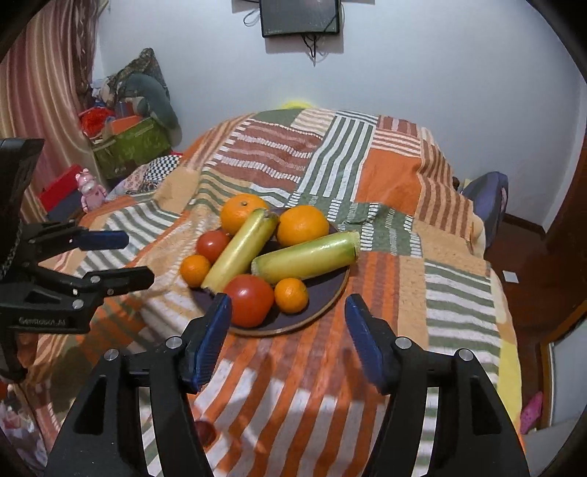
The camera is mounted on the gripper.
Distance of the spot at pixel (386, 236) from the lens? Approx. 11.2 inches.
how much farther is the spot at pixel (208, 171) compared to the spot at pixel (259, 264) Approx. 7.0 inches.
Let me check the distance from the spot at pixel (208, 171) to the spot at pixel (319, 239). Approx. 11.3 inches.
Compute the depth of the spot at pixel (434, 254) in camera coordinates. Approx. 10.0 inches.
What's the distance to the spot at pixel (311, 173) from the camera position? Approx. 16.0 inches.
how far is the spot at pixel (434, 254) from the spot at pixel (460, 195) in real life Approx. 7.4 inches.
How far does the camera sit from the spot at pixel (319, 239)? Approx. 9.0 inches.
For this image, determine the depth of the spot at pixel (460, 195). Approx. 13.0 inches.
